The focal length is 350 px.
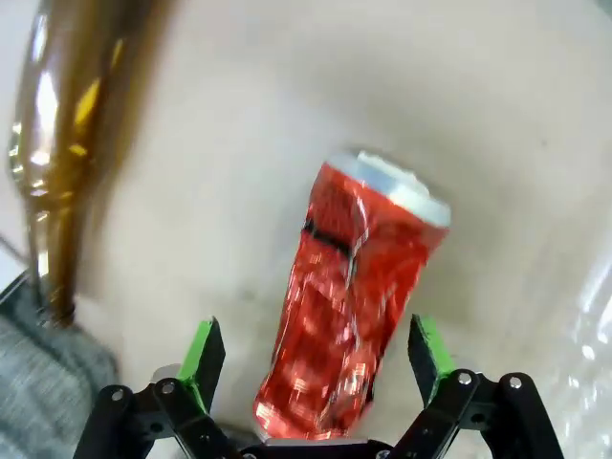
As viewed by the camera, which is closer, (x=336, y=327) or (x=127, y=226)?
(x=336, y=327)

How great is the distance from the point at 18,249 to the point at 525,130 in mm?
309

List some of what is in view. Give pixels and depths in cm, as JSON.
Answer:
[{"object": "crushed shiny red drink can", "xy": [349, 297], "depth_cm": 11.9}]

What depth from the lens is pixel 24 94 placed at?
0.105 meters

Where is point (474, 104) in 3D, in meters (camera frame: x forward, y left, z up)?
(0.133, -0.074, 0.058)

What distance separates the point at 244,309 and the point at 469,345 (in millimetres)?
122

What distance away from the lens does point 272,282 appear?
0.549 feet

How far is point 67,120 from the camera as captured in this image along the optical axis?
0.116 metres

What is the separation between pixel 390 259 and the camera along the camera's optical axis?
113 mm

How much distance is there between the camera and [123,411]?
0.266ft

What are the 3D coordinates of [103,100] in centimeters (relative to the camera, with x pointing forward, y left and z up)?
(12.5, 8.8, 5.9)

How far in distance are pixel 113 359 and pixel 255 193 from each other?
153 millimetres

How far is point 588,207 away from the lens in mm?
139

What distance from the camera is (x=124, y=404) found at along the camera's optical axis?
8.4 cm

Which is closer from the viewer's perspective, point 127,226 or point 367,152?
point 367,152

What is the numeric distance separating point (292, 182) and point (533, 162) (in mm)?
114

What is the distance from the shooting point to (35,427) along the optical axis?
0.125 meters

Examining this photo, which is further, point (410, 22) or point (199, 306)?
point (199, 306)
